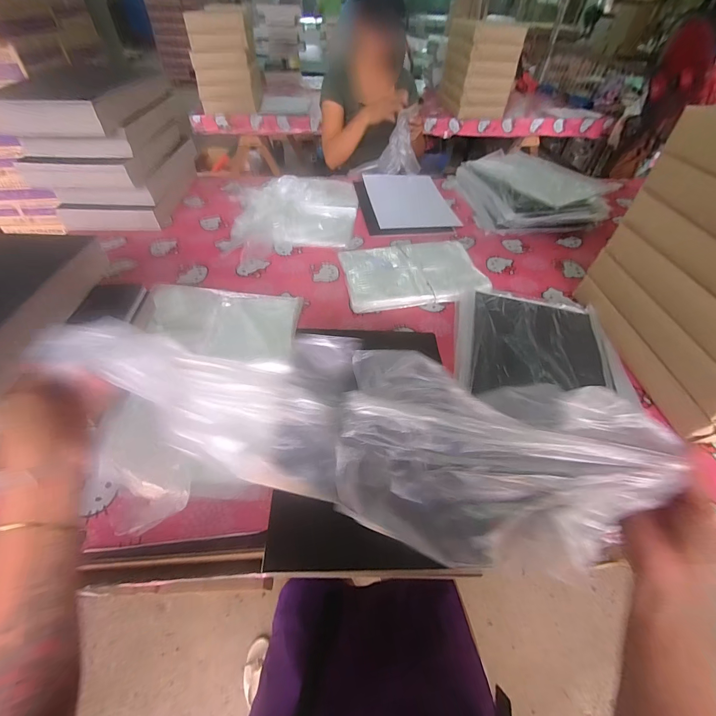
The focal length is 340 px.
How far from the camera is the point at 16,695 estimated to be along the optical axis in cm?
24.3

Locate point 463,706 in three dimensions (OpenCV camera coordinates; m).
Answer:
(0.139, 0.458, 0.449)

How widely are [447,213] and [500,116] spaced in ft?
4.882

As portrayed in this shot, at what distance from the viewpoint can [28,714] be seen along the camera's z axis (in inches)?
9.68

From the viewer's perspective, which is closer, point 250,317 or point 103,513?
point 103,513

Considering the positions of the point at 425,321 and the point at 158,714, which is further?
the point at 158,714

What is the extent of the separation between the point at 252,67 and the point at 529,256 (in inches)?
72.80

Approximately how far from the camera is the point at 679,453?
0.295m

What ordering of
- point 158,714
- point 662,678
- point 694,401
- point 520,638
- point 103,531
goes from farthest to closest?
1. point 520,638
2. point 158,714
3. point 694,401
4. point 103,531
5. point 662,678

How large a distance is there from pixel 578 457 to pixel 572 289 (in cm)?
68.1

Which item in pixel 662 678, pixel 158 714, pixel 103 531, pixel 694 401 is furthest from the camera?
pixel 158 714

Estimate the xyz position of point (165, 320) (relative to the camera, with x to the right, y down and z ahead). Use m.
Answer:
(-0.384, -0.074, 0.681)

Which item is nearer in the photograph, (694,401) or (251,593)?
(694,401)

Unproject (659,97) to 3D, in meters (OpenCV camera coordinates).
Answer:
(1.372, -1.186, 1.552)

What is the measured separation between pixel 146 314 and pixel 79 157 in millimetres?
522

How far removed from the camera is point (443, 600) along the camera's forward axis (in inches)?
21.80

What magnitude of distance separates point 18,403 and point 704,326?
865mm

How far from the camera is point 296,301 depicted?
29.68 inches

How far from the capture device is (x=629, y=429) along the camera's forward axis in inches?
12.18

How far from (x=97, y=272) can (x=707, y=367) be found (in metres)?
1.006

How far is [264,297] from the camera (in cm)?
76.6

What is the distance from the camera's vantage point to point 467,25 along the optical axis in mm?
1861

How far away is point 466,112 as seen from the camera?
198.2 centimetres
